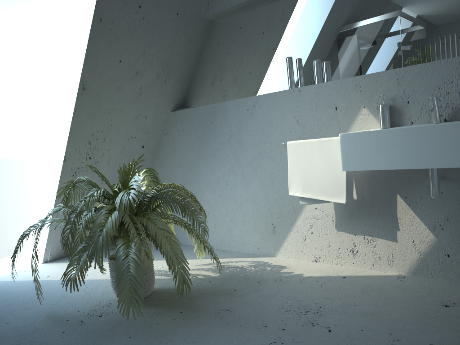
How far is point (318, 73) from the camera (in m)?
2.637
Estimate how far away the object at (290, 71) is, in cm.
280.0
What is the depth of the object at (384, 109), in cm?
232.1
